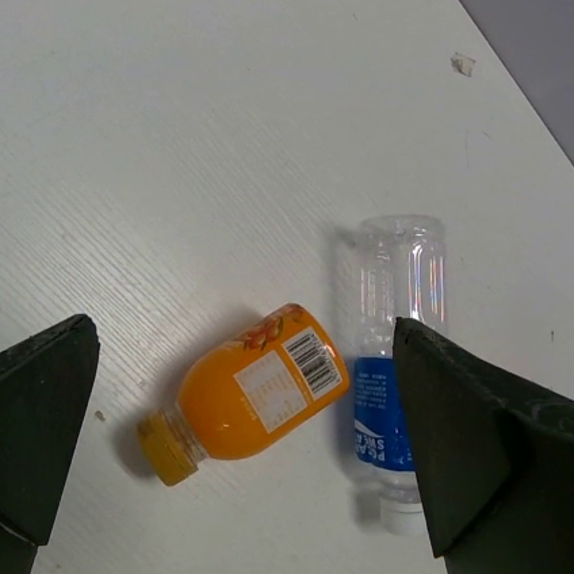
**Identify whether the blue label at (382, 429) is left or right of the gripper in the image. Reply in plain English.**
My answer: right.

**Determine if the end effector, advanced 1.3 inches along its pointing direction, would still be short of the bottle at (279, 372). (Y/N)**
Y

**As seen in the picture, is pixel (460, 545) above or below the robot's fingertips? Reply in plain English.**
In the picture, pixel (460, 545) is below the robot's fingertips.

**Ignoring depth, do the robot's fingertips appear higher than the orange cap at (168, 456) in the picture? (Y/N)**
Y.

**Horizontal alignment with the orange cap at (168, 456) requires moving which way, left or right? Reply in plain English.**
Pretty sure it's left.

